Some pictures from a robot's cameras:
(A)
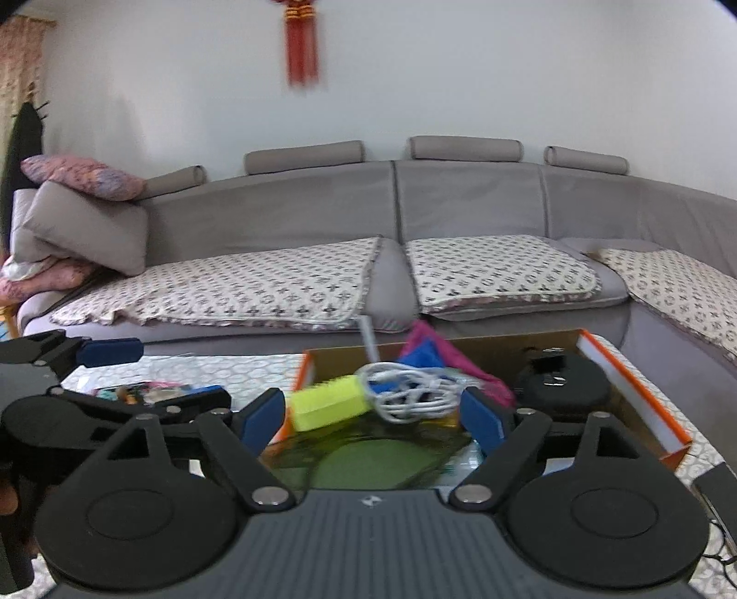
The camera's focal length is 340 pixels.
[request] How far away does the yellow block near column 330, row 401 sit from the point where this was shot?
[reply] 23 centimetres
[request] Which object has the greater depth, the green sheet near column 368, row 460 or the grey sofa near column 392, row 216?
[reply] The grey sofa
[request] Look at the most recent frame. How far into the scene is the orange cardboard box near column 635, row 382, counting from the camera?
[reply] 23 centimetres
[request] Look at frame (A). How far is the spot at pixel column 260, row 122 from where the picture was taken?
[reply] 141 centimetres
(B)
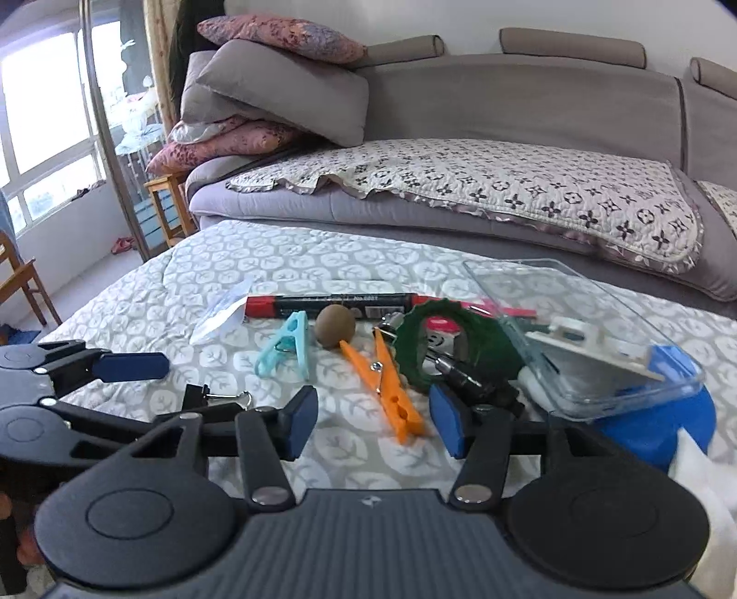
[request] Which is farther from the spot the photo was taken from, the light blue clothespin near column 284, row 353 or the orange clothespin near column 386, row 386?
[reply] The light blue clothespin
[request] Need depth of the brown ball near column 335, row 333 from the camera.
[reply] 20 centimetres
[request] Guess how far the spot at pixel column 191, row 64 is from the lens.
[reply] 96 centimetres
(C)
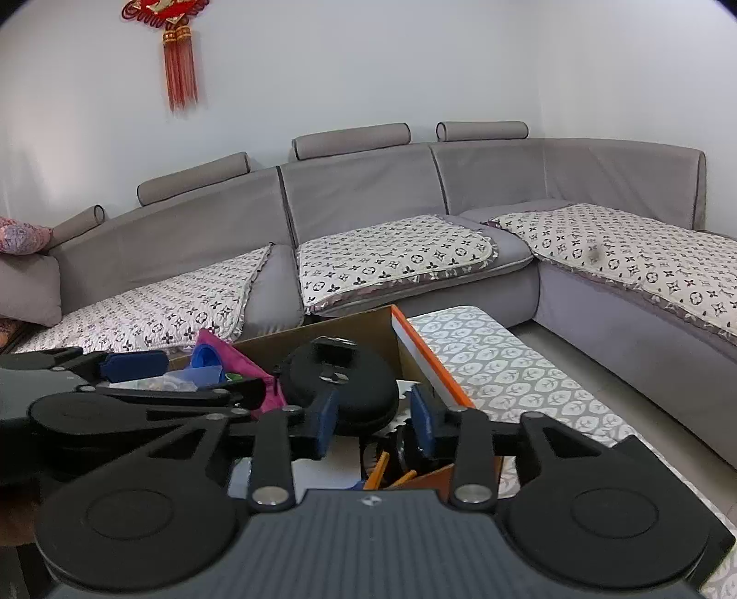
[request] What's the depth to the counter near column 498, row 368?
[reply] 37 centimetres
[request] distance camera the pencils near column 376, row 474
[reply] 19 centimetres
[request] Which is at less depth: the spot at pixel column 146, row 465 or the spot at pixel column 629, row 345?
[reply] The spot at pixel column 146, row 465
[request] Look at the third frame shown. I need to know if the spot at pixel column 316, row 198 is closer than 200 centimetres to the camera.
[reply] Yep
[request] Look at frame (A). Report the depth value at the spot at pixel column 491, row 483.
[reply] 6 centimetres
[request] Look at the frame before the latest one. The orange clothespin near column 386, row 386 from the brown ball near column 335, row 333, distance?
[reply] 5 centimetres
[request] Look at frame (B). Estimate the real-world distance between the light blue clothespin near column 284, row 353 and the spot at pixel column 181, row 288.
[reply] 18 centimetres
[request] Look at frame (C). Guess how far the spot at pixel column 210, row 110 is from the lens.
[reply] 126 centimetres
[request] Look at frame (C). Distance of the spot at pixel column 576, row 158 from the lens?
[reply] 145 centimetres
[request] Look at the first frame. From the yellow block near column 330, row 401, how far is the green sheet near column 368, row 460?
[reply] 5 centimetres
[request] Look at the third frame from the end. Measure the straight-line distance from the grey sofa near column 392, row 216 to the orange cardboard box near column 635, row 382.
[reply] 140 centimetres
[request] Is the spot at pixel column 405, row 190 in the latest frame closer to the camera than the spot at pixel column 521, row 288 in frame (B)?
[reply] Nope
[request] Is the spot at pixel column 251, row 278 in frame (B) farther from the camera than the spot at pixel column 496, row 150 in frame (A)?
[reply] Nope
